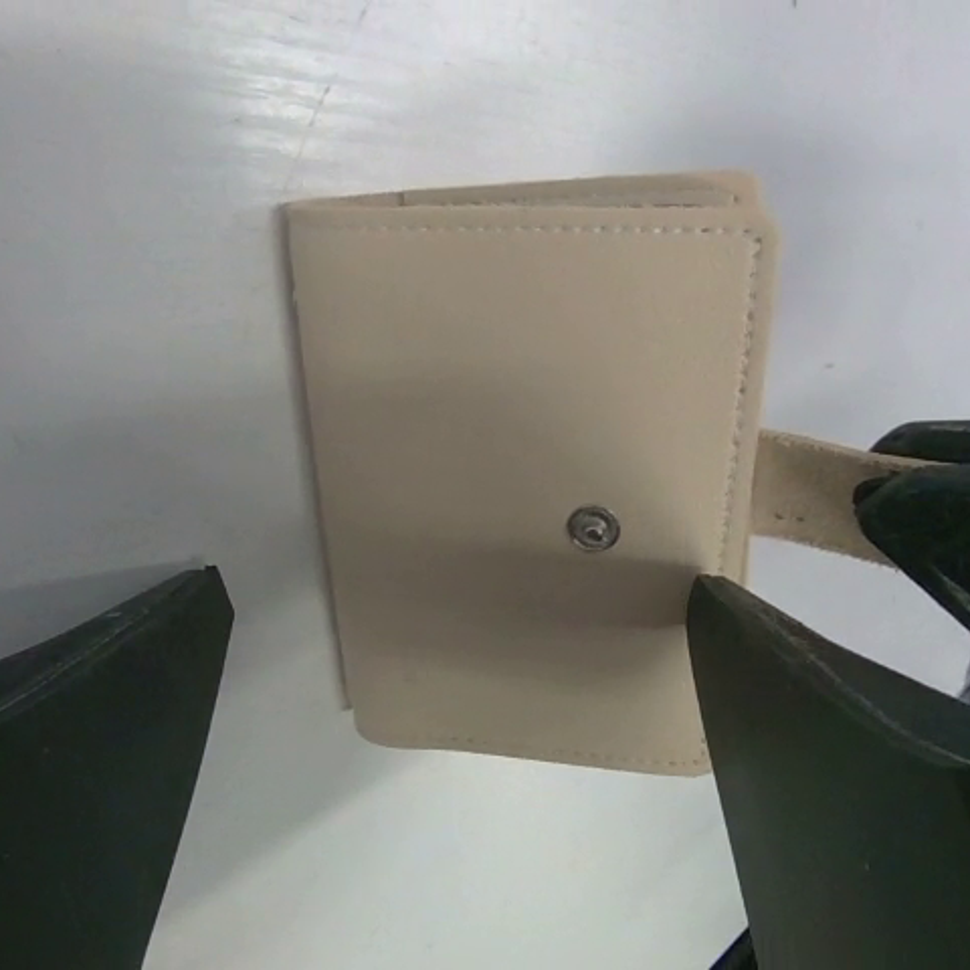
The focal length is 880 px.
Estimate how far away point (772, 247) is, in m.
0.131
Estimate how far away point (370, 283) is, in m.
0.146
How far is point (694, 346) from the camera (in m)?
0.137
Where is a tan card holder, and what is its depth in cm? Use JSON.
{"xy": [530, 318], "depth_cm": 14.1}
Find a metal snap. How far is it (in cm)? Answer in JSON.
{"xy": [591, 526], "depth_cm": 15.3}
